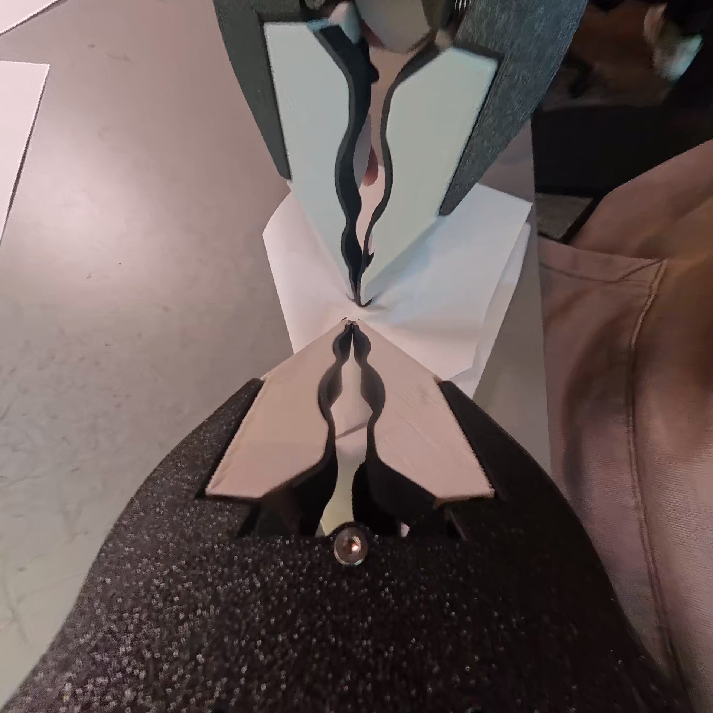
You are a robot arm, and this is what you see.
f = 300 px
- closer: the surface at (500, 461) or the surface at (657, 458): The surface at (500, 461)
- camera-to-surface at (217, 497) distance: 2.5 in
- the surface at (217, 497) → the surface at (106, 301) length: 5.8 in
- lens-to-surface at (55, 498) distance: 5.3 in
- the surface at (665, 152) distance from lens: 10.5 in
